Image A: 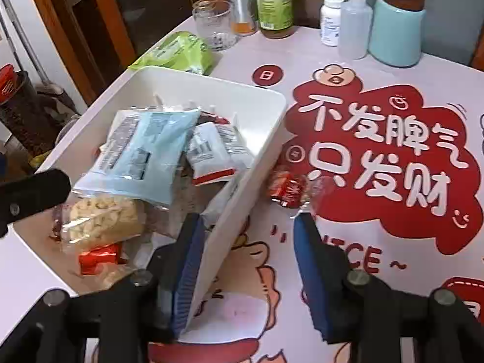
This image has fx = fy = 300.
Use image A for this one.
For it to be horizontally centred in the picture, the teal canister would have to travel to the left.
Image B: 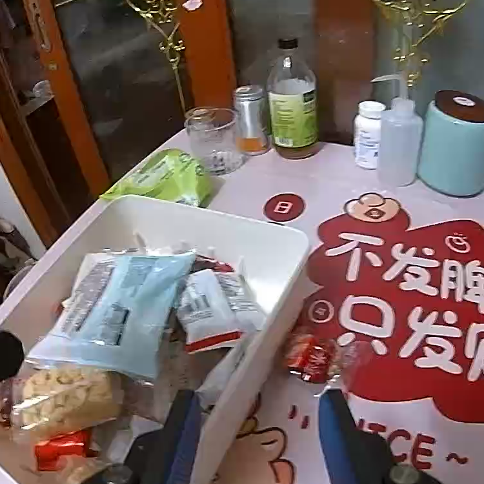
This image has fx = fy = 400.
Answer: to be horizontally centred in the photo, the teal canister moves left.
